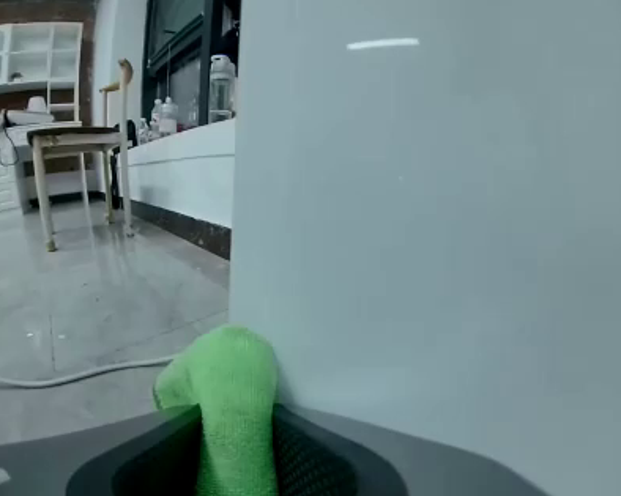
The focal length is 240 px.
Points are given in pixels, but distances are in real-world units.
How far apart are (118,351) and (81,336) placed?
0.289ft

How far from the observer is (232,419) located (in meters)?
0.07

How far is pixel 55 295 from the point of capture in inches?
12.25

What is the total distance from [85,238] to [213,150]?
0.64m

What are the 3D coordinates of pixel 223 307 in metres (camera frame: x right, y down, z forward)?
(-0.165, 0.114, 0.421)

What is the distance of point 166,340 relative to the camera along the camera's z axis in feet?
0.96

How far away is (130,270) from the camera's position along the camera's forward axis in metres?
0.49

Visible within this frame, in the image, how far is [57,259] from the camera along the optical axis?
1.531 feet

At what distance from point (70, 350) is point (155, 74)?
2030mm

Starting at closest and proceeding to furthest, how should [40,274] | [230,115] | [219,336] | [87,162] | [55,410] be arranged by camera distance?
1. [219,336]
2. [55,410]
3. [40,274]
4. [230,115]
5. [87,162]

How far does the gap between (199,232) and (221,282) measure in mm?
296

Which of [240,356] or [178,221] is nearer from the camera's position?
[240,356]

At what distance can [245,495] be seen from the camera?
0.191 ft

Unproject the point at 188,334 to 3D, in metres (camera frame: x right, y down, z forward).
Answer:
(-0.190, 0.137, 0.322)

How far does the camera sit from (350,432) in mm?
70

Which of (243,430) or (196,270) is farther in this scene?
(196,270)

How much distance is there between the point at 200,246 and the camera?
736 mm

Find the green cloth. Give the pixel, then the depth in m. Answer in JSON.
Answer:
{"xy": [229, 444], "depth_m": 0.066}
